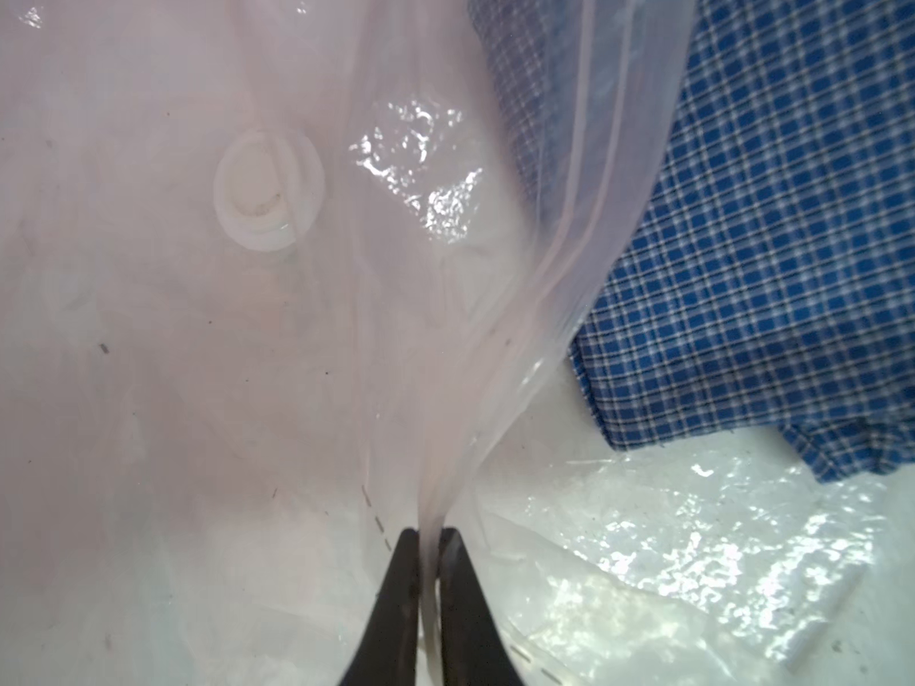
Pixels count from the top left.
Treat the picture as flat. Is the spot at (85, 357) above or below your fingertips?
above
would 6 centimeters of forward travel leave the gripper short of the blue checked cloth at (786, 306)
no
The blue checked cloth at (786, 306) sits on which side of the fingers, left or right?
right
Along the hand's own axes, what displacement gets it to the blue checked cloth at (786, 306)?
right: 9.9 centimeters, then up: 4.8 centimeters, then forward: 3.5 centimeters
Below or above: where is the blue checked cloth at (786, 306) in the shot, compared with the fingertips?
above
